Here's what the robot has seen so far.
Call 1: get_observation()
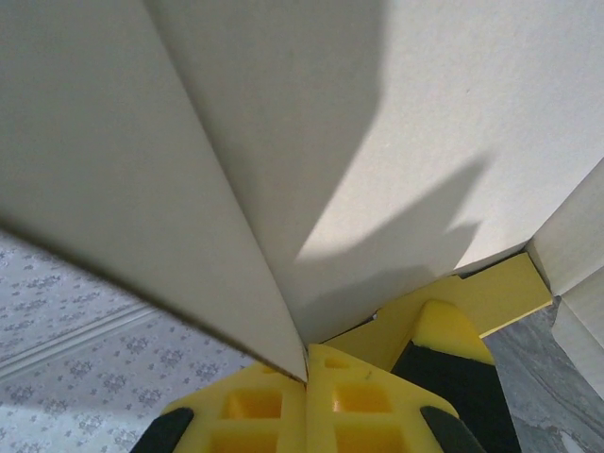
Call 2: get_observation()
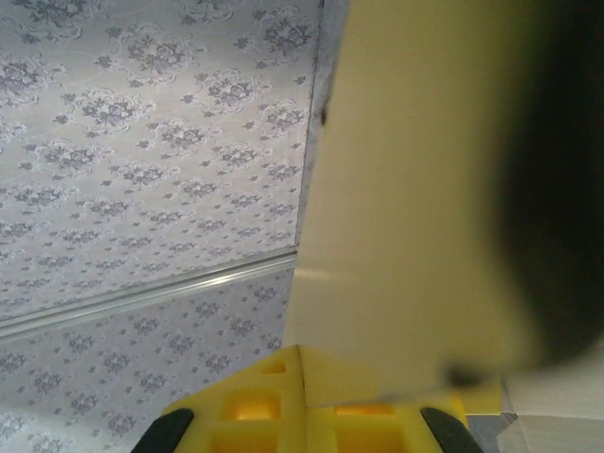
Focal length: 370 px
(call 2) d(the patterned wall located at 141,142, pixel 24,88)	0.122 meters.
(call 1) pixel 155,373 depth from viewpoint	0.795 meters.
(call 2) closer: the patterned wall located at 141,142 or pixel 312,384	Pixel 312,384.
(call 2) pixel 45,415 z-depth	0.691 meters.
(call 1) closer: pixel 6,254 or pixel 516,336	Pixel 516,336.
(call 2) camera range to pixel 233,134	0.473 meters.
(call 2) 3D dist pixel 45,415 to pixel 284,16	0.806 meters.
